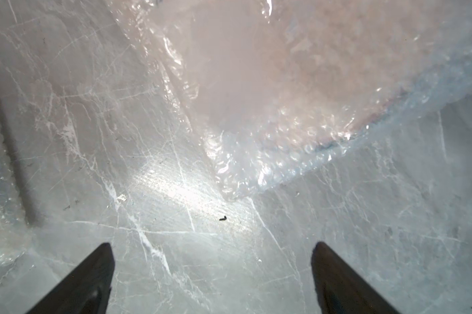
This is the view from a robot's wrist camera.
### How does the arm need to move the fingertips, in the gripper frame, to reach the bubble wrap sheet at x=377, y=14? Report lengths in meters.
0.114 m right; 0.084 m up; 0.113 m forward

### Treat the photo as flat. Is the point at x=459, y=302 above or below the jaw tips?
below

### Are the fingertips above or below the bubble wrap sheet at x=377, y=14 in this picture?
below

